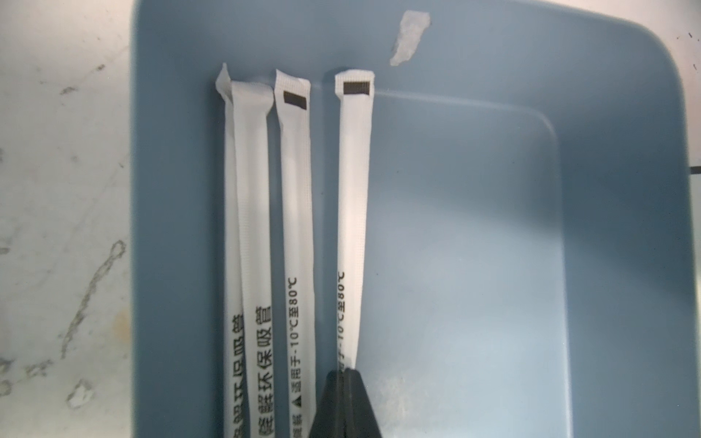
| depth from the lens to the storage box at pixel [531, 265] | 121 millimetres |
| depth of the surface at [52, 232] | 84 millimetres |
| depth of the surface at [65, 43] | 87 millimetres |
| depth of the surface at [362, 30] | 79 millimetres |
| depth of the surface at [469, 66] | 93 millimetres |
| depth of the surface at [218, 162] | 88 millimetres |
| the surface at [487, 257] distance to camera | 116 millimetres |
